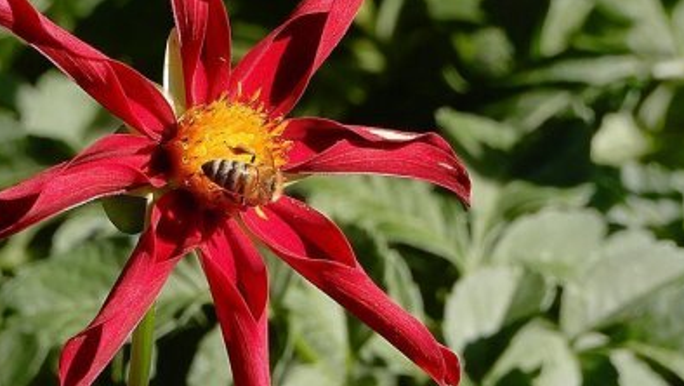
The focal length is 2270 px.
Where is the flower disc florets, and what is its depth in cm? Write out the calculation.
Pixel: (230, 153)
Endpoints: (171, 139), (283, 166)
Size in the image = √((283 − 171)² + (166 − 139)²) = 115 px
Actual size ≈ 1.9 cm
Distance from the camera = focal length × actual size ÷ size in the image = 2270 × 1.9 ÷ 115 = 37.5 cm
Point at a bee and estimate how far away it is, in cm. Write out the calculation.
Pixel: (245, 181)
Endpoints: (200, 167), (282, 192)
Size in the image = √((282 − 200)² + (192 − 167)²) = 86 px
Actual size ≈ 1.4 cm
Distance from the camera = focal length × actual size ÷ size in the image = 2270 × 1.4 ÷ 86 = 37.0 cm
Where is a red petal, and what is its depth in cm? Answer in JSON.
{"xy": [245, 345], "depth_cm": 35.1}
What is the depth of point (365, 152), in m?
0.38
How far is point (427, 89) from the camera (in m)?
0.54
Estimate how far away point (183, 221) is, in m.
0.37
